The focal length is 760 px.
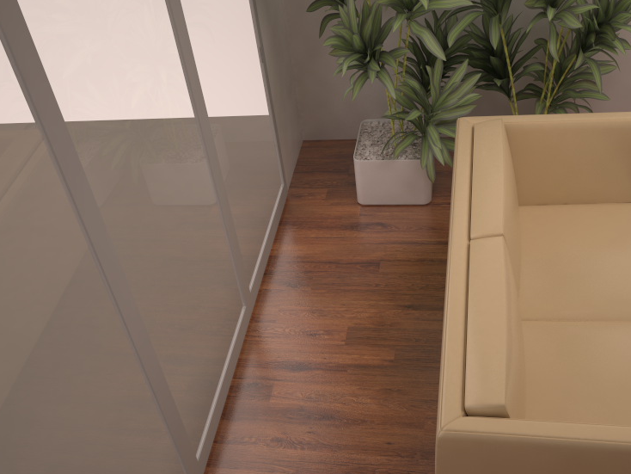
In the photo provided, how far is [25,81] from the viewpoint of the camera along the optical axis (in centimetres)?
187

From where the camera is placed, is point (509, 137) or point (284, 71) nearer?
point (509, 137)

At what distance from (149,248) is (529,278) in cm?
163

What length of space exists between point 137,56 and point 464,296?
4.50 ft

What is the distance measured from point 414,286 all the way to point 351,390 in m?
0.75

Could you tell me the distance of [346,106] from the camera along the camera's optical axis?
4891 mm

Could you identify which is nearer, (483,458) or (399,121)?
(483,458)

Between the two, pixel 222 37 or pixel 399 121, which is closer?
pixel 222 37

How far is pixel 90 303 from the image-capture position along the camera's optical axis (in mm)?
2188

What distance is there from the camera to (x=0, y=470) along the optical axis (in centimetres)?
173

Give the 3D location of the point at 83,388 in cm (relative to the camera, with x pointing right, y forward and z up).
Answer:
(-67, 214, -44)

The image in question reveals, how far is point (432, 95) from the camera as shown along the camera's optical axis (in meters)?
3.98

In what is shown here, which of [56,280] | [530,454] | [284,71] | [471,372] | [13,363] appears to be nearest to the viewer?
[13,363]

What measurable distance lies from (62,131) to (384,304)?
7.09 feet

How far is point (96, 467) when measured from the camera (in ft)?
7.23

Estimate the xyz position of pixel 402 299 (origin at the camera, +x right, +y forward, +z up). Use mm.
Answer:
(438, 3843, -318)

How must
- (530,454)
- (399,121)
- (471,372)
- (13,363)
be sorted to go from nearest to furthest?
1. (13,363)
2. (530,454)
3. (471,372)
4. (399,121)

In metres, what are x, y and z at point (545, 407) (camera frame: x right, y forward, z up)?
(0.83, 2.75, -0.62)

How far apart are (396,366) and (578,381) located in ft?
3.00

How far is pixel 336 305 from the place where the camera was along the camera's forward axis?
386cm

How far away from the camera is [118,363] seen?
2.36m

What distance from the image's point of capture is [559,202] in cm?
366

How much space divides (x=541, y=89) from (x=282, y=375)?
2100mm
